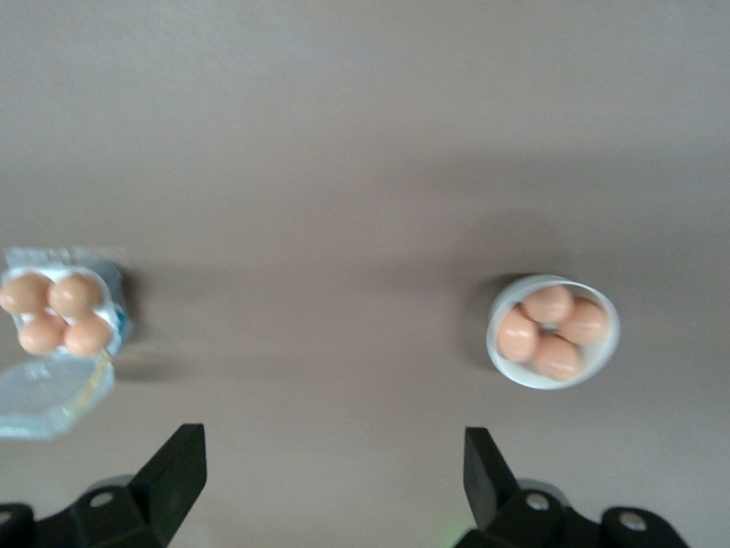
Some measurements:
the box located at (x=61, y=314) lateral offset relative to the gripper (centimeters; positive means left): 29
the round white bowl located at (x=553, y=332) lateral side vs the fingertips: right
TCP approach distance the box located at (x=61, y=314) (centimeters): 27
